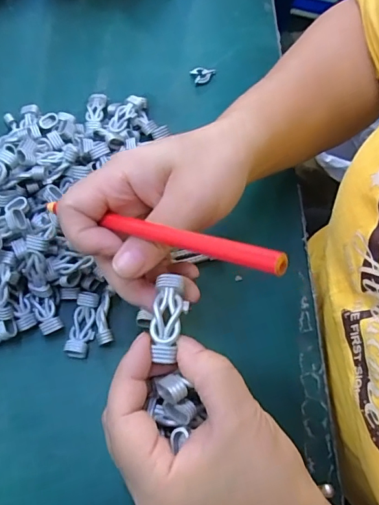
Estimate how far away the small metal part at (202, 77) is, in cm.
40.0
